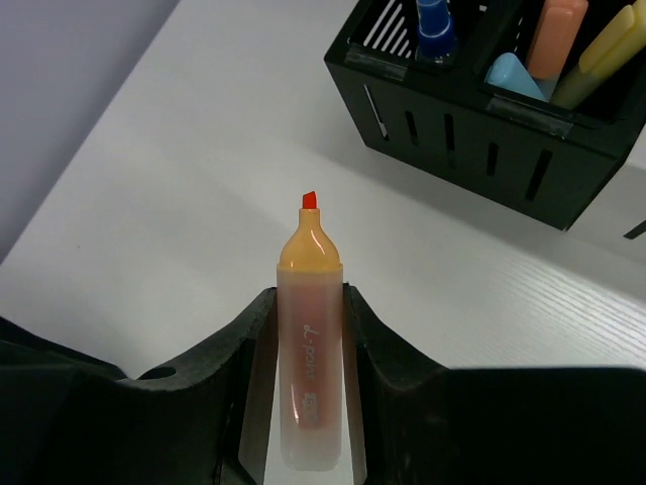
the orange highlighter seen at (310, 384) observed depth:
14.3 cm
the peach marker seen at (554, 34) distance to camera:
23.5 cm
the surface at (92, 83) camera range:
52.0 cm
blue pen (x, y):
(434, 24)
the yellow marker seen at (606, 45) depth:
22.4 cm
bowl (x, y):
no bowl in view
